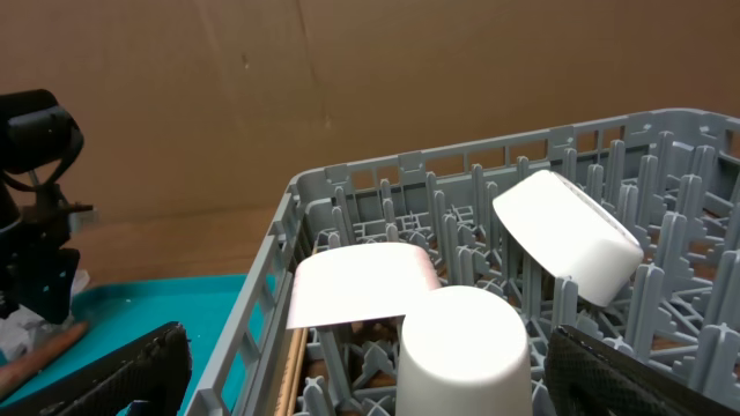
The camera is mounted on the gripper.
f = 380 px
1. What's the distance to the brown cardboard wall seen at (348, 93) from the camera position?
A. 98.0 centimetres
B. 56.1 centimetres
B. 56.1 centimetres
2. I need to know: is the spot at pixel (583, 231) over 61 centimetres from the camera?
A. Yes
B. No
B. No
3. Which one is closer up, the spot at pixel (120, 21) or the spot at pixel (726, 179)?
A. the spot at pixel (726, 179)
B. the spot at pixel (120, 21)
A. the spot at pixel (726, 179)
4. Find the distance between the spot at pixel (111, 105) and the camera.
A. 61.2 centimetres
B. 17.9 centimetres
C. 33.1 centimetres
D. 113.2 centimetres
A. 61.2 centimetres
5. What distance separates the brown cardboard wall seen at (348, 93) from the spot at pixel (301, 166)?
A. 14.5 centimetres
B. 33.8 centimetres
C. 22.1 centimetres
A. 14.5 centimetres
